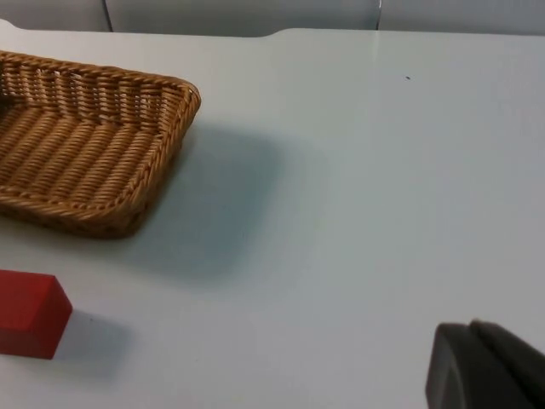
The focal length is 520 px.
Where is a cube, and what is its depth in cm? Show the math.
Position in the image: (30, 311)
Edges: (29, 356), (38, 274)
Size in the image = sqrt((38 - 29)**2 + (356 - 274)**2) = 82 px
Physical size ~ 6.5 cm
Distance from the camera = focal length * physical size / size in the image = 520 * 6.5 / 82 = 41.2 cm
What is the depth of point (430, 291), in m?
0.46
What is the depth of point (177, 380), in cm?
40.7
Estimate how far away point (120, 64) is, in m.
0.70
